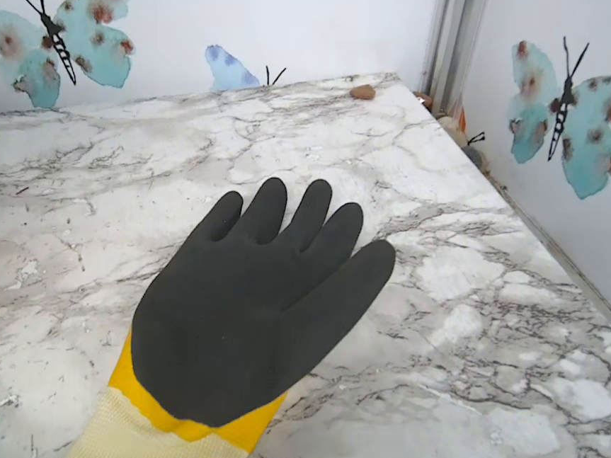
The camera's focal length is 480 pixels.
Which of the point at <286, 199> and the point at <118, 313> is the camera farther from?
The point at <286, 199>.
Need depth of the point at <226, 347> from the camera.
24 centimetres.
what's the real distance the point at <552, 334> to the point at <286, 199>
18 centimetres.
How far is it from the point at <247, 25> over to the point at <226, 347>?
34 centimetres.
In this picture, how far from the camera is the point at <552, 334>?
29 centimetres.
